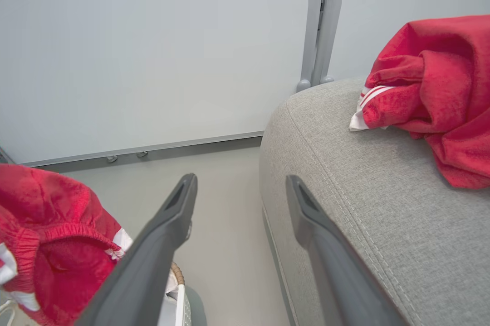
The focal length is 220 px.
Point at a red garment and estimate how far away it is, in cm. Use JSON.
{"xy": [449, 60], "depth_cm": 16.9}
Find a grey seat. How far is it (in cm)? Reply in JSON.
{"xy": [433, 233], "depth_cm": 16.7}
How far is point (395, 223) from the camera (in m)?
0.184
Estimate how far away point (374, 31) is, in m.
0.571
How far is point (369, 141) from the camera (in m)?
0.246
